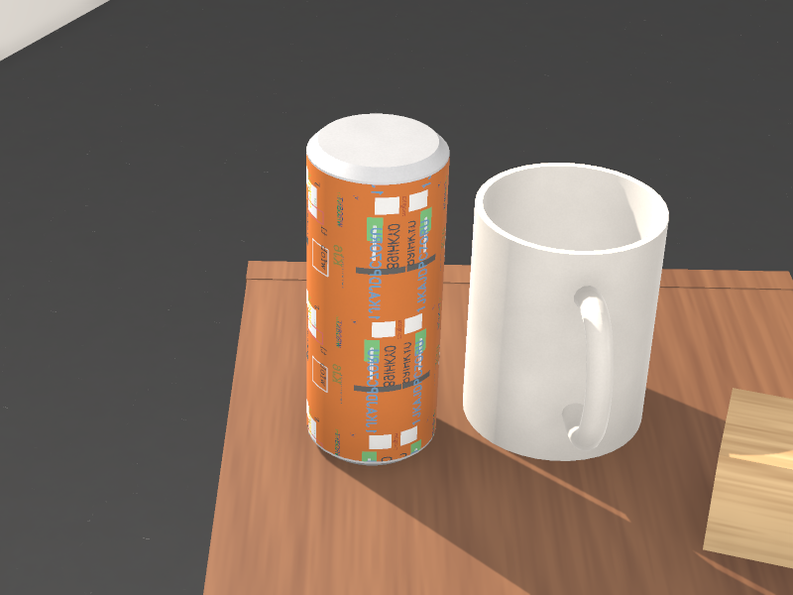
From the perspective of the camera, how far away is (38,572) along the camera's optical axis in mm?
2494

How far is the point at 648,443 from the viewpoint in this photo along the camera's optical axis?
64.9 centimetres

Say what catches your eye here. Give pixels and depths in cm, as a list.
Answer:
- mug [560, 307]: 60.0 cm

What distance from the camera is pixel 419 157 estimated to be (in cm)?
56.9

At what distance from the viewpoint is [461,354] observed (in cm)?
70.2

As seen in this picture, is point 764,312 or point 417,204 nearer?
point 417,204

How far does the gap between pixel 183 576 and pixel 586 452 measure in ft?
6.37

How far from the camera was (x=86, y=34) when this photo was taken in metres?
4.37

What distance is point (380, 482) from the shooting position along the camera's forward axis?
2.042 ft

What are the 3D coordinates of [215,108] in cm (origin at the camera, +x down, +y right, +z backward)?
(-47.9, -45.9, -398.4)

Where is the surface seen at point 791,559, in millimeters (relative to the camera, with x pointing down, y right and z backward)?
(97, 147, -584)

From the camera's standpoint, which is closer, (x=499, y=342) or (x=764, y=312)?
(x=499, y=342)

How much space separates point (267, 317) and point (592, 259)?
191mm

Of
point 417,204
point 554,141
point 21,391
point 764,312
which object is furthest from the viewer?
point 554,141

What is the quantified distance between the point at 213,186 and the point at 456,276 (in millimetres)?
2910

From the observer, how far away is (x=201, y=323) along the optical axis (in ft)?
10.26

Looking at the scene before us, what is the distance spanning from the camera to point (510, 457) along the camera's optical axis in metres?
0.64

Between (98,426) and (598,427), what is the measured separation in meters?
2.33
